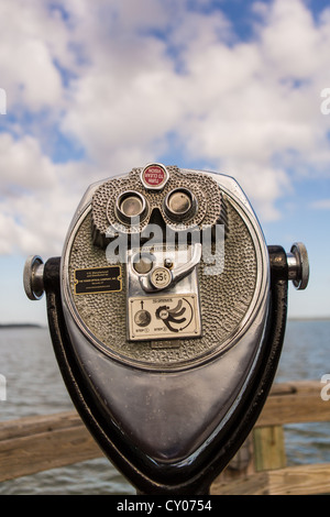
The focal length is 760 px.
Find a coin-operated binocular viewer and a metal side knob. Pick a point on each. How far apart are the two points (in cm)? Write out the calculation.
Coin-operated binocular viewer: pixel (166, 322), depth ≈ 102.8 cm
Metal side knob: pixel (298, 265), depth ≈ 112.2 cm
Difference in the image plane ≈ 20.9 cm
Depth difference = 112.2 - 102.8 = 9.4 cm
Straight-line distance = sqrt(difference in the image plane^2 + depth difference^2) = sqrt(20.9^2 + 9.4^2) = 22.9 cm
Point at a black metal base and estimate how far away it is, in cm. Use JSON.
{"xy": [218, 444], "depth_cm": 106.9}
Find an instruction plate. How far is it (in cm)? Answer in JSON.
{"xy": [164, 317], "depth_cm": 103.1}
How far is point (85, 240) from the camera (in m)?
1.116
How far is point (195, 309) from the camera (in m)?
1.033
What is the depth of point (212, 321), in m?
1.038
